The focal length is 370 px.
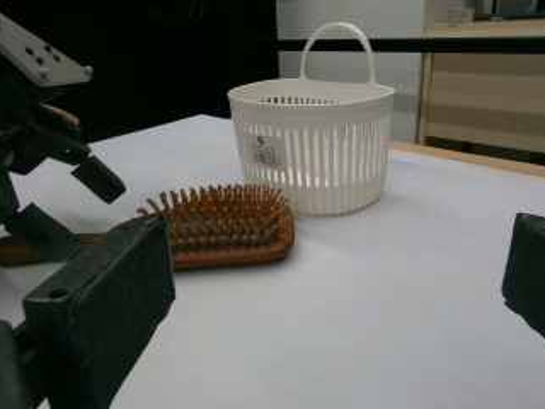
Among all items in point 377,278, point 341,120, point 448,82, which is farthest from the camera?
point 448,82

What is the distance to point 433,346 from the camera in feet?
0.617

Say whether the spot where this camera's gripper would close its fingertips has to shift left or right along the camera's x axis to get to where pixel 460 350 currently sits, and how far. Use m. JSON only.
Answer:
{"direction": "right", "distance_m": 0.079}

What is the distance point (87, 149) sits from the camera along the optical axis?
32.2cm

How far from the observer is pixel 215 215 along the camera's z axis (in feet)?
0.931

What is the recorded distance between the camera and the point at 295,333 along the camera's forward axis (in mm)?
208

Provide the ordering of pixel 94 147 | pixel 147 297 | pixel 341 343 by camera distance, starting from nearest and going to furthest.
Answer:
pixel 147 297 → pixel 341 343 → pixel 94 147

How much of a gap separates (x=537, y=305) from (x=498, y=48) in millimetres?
1110

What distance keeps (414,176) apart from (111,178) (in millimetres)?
301

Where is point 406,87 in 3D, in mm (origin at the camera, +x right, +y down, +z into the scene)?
(535, -466, 1434)

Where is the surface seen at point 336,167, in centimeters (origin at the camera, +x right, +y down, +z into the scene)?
(5.4, -3.1, 30.7)

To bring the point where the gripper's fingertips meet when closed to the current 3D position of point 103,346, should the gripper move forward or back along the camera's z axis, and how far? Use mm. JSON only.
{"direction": "back", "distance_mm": 44}

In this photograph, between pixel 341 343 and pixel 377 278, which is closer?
pixel 341 343

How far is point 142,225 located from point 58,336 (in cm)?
3.0

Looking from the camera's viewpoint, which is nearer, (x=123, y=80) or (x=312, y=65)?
(x=123, y=80)

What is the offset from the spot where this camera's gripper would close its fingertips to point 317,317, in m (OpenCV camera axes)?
(0.008, 0.061, 0.106)

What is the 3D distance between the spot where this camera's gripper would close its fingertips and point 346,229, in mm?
199

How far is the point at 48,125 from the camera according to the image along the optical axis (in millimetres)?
301

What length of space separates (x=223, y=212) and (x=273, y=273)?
64 millimetres

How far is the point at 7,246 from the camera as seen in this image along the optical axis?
0.976 feet

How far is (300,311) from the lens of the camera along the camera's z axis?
22.4 centimetres

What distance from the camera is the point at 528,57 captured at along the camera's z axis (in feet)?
3.691

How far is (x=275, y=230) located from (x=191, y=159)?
0.264 metres

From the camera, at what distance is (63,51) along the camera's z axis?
4.169ft

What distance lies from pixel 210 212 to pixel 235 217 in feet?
0.067

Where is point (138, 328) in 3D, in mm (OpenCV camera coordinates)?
(-27, 25, 78)
